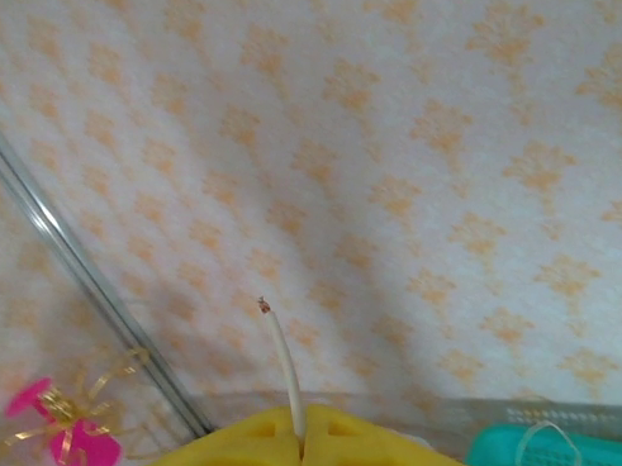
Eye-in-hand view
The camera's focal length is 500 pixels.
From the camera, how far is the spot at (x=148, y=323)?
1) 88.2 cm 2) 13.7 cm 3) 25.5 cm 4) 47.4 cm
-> 1)
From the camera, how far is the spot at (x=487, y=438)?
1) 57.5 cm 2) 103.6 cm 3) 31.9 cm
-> 1)
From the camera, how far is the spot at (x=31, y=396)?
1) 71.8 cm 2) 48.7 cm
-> 1)
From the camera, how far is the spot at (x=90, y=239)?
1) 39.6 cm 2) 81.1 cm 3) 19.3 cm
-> 2)
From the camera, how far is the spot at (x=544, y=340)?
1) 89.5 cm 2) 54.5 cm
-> 2)
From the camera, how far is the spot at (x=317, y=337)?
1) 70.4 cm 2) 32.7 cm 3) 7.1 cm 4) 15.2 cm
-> 1)
